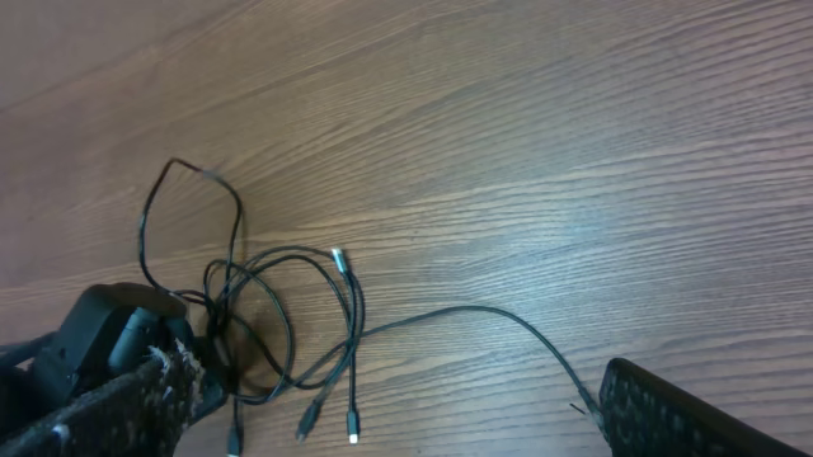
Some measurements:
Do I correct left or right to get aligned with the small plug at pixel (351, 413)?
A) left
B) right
A)
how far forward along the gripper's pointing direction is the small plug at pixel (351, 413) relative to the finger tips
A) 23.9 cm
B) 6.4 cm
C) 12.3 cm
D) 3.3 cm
A)
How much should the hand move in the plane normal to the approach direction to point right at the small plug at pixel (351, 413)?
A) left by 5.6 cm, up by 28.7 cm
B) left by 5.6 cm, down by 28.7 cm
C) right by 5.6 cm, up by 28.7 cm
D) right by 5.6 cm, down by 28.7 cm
B)
